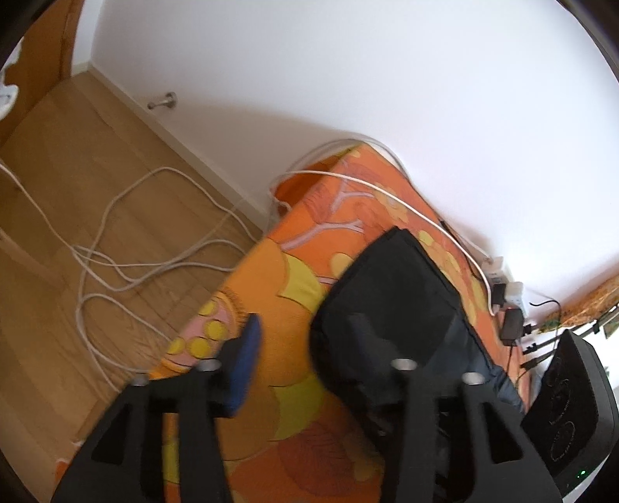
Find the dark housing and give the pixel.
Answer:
[572, 404]

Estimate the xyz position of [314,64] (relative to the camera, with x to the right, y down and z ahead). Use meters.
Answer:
(0.009, -0.313, 0.310)

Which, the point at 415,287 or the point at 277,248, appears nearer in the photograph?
the point at 277,248

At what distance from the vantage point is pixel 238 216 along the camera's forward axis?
22.97 inches

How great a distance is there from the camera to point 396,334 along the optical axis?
0.583ft

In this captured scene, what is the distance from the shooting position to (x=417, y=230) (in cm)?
29.6

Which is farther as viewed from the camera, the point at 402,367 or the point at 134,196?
the point at 134,196

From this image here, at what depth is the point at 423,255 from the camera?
0.24 metres

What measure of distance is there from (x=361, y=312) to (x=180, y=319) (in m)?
0.38

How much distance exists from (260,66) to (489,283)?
0.59 metres

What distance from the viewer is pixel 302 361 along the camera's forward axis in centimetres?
13.5

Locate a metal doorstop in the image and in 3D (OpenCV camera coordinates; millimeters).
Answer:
(164, 102), at (-366, -384, 441)

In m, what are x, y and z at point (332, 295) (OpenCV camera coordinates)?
(0.017, 0.031, 0.170)

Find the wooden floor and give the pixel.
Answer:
(57,193)

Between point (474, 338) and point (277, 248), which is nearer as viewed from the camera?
point (277, 248)

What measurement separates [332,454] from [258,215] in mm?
537

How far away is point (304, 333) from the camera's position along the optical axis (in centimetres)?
14.5

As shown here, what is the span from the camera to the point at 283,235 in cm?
17.7

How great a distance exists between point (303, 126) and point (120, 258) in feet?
1.47

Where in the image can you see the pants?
(396,295)

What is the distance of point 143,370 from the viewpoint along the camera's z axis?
319 mm
